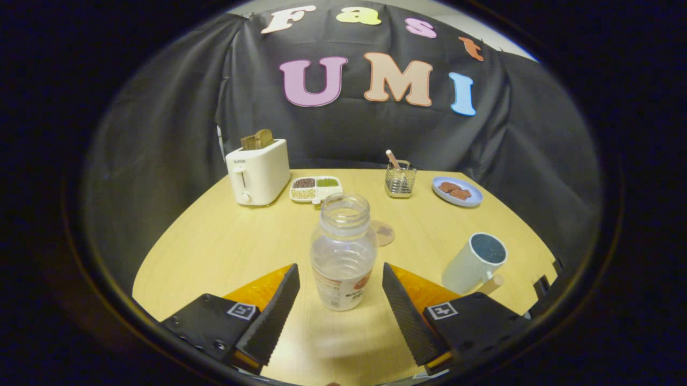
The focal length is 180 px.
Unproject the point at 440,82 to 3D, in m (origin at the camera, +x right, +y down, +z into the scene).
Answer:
(0.463, -0.675, 0.593)

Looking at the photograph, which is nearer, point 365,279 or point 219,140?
point 365,279

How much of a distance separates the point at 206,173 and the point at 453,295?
3.095 ft

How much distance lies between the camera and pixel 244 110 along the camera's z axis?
2.027 feet

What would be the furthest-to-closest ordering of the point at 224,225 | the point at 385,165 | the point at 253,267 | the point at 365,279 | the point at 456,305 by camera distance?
the point at 385,165, the point at 224,225, the point at 253,267, the point at 365,279, the point at 456,305

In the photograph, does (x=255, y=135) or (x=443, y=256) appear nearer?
(x=443, y=256)

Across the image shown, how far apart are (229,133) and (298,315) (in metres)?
0.904

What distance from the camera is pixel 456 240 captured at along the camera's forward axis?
337 mm

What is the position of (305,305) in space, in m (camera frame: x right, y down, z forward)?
(-0.062, 0.178, 0.208)

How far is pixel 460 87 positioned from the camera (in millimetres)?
595

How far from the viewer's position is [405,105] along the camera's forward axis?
670 mm

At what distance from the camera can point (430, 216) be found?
1.387 feet

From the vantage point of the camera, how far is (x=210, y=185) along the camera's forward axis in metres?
0.663

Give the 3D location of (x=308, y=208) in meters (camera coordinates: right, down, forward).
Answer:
(-0.102, 0.025, 0.443)

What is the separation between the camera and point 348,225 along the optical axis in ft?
0.419

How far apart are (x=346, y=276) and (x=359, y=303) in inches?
5.01

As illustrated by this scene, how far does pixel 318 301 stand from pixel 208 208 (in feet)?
1.469

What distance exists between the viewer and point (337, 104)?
66.4 cm

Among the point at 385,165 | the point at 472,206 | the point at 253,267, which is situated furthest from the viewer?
the point at 385,165

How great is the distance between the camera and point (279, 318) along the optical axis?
78 millimetres

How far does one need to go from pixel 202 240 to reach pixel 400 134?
870mm

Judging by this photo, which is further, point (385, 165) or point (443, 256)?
point (385, 165)

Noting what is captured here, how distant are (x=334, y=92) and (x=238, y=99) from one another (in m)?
0.463
